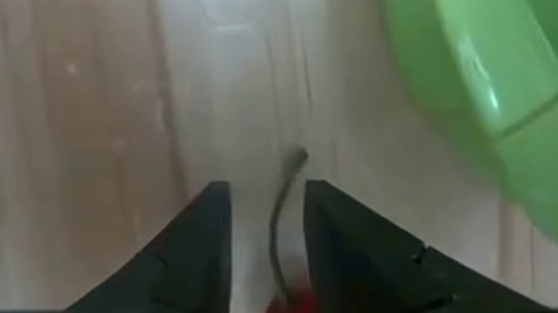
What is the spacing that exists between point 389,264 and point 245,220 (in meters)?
0.048

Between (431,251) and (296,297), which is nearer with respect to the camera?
(431,251)

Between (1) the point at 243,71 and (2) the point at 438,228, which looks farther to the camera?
(2) the point at 438,228

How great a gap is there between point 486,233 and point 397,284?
8.1 centimetres

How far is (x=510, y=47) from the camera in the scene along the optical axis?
9.3 centimetres

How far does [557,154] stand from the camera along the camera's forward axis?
0.097 meters

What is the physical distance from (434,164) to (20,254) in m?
0.094

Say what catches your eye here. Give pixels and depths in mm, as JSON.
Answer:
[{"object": "stem", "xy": [277, 219], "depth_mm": 118}]

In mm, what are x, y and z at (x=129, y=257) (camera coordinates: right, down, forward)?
(-31, 21, 108)

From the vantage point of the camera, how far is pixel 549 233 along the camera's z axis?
104 millimetres

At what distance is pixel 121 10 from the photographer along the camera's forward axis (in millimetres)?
97

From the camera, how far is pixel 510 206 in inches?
5.51

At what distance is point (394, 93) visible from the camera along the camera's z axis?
0.121 metres

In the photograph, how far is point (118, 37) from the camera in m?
0.098

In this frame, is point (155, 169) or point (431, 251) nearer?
point (431, 251)

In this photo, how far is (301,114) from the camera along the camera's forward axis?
0.376ft

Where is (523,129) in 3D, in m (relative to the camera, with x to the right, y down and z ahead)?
(0.042, -0.005, 0.095)

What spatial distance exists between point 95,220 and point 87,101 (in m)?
0.024
